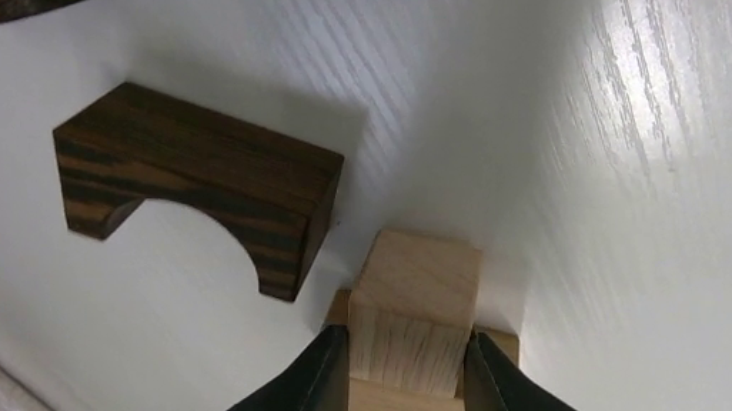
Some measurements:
If a person looks straight into the lens, is the small dark brown block near (139,144) on their left side relative to the small tan cube near (414,291)?
Answer: no
Starting at the small tan cube near (414,291) in the picture, which horizontal direction leads toward the small dark brown block near (139,144), right or left?
Answer: left
Were the photo printed and hung upside down on a wall, which of the small tan cube near (414,291) or the small dark brown block near (139,144) would be seen nearer the floor?
Answer: the small dark brown block
